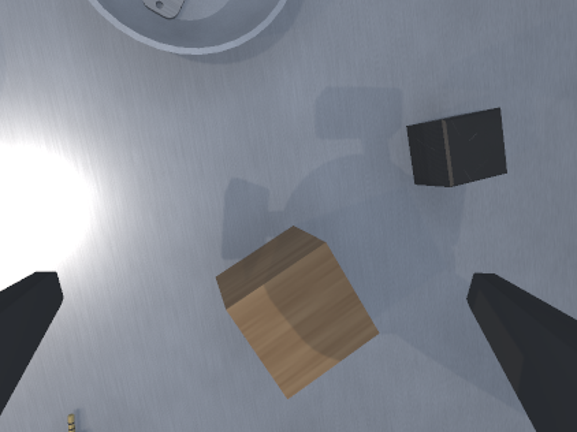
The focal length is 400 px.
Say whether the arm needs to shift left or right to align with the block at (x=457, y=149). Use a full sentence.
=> Relative to the end effector, the block at (x=457, y=149) falls on the right.
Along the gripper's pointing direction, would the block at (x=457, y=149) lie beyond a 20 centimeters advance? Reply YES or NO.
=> NO
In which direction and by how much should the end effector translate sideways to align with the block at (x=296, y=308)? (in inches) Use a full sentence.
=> The sideways correction needed to align the end effector with the block at (x=296, y=308) is 0.6 inches to the right.
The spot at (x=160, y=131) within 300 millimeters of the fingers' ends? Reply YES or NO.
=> YES
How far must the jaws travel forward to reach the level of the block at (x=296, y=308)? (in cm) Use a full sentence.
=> The fingertips would draw even with the block at (x=296, y=308) after a forward move of 8.3 centimeters.
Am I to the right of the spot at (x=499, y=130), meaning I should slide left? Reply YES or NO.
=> NO
